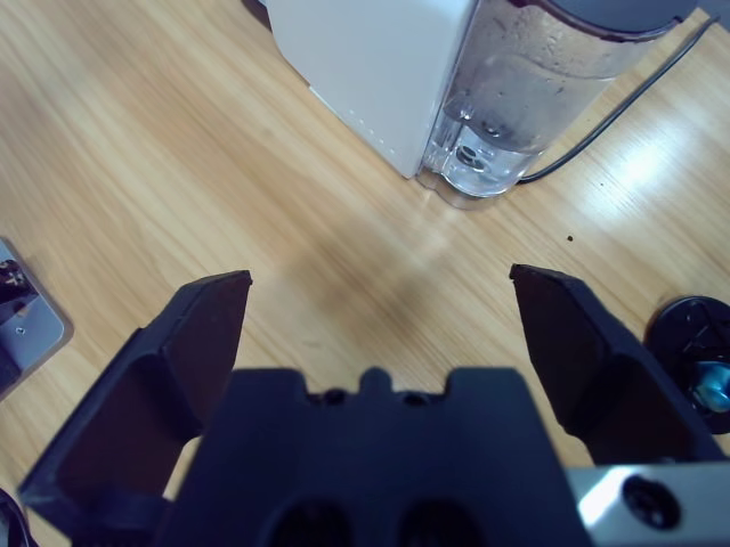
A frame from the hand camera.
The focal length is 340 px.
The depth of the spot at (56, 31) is 0.300 meters.
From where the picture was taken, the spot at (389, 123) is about 0.250 meters away.
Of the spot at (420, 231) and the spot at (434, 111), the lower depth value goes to the spot at (434, 111).
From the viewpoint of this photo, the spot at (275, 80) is 0.304 meters away.
